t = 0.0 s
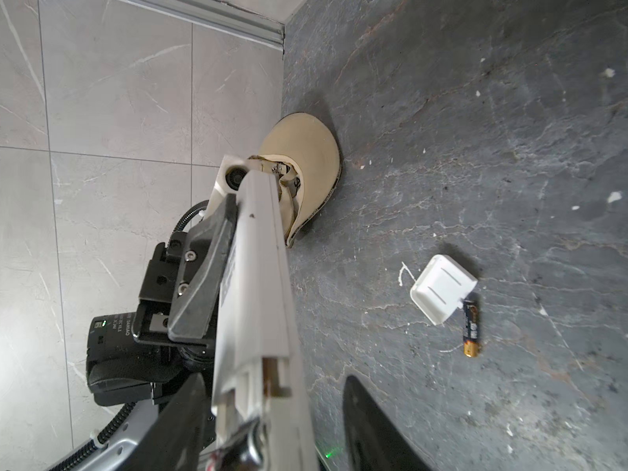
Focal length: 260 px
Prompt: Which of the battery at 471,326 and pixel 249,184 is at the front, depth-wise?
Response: It looks like pixel 249,184 is nearer.

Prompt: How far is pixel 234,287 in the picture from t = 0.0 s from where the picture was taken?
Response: Somewhere near 9.5 centimeters.

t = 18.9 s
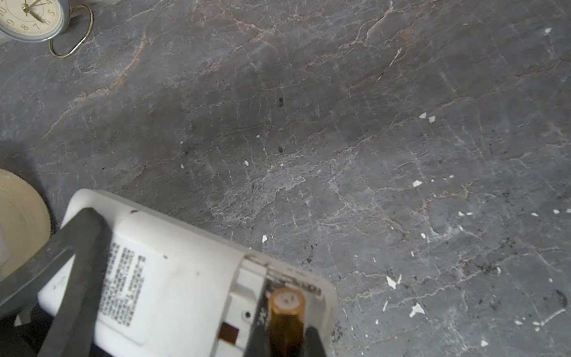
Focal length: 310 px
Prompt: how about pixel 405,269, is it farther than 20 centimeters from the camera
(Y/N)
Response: Y

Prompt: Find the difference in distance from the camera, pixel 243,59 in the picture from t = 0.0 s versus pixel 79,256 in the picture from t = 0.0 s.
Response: 11.9 centimeters farther.

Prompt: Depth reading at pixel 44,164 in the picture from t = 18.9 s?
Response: Its depth is about 39.1 centimeters.

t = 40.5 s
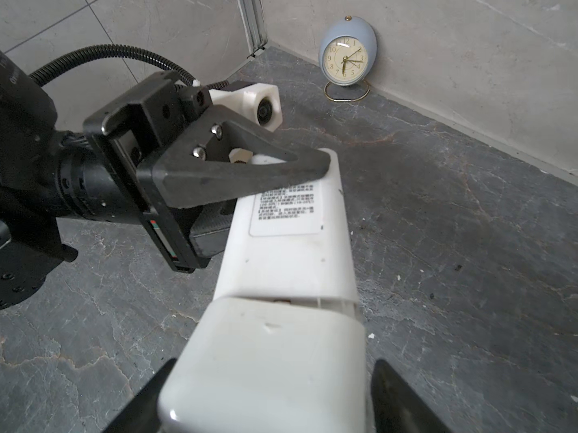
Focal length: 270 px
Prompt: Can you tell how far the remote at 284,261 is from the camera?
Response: It's roughly 10.5 centimeters from the lens.

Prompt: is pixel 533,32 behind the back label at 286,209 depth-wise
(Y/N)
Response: Y

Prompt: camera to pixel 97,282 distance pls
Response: It's about 37.1 centimeters away.

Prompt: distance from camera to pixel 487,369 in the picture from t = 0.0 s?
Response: It's about 24.3 centimeters away.

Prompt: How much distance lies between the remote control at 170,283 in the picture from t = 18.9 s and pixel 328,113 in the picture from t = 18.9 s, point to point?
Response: approx 20.7 centimeters

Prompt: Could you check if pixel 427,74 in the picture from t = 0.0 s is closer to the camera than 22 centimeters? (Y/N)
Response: N

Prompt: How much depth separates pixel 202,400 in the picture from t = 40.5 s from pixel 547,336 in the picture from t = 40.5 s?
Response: By about 20.3 centimeters.

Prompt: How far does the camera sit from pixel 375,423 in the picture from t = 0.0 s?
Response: Pixel 375,423 in the picture from t = 0.0 s sits about 7.2 centimeters away.

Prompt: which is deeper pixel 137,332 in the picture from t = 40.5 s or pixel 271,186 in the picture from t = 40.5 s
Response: pixel 137,332 in the picture from t = 40.5 s

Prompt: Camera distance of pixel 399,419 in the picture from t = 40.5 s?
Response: 7.2 centimeters, roughly.

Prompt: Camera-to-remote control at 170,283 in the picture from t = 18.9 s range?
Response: The remote control at 170,283 in the picture from t = 18.9 s sits about 12.3 centimeters away.

